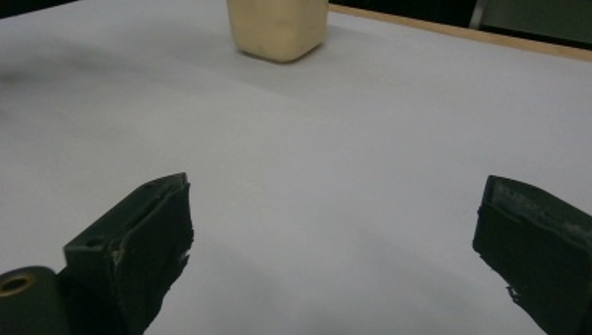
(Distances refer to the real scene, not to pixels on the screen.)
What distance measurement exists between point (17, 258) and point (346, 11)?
504 mm

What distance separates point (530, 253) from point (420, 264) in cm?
9.8

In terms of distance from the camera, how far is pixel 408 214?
0.190 metres

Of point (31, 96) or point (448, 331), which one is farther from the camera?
point (31, 96)

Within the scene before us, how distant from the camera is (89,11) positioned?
489 mm

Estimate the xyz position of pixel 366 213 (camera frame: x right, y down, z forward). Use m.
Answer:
(0.040, 0.026, 0.192)

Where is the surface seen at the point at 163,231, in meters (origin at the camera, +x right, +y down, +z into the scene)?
(-0.030, 0.014, 0.075)

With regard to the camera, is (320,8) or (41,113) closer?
(41,113)

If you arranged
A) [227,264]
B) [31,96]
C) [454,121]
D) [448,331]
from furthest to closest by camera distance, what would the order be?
[31,96]
[454,121]
[227,264]
[448,331]

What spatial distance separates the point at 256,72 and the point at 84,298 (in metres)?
0.291

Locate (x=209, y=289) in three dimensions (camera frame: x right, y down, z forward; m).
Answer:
(-0.041, 0.058, 0.158)

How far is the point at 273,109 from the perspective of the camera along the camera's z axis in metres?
0.277

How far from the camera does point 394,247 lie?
17.4 centimetres

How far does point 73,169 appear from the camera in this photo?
22.4 centimetres

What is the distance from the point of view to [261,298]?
15.4cm

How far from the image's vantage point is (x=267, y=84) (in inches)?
12.20

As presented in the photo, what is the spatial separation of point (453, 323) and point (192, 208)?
5.75 inches

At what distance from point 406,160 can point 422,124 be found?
4.8cm

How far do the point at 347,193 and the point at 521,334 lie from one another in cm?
10.6

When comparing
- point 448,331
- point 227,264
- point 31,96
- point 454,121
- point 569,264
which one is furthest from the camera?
point 31,96

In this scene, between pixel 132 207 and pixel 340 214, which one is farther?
pixel 340 214

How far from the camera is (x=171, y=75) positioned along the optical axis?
1.075ft

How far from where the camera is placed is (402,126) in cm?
25.5
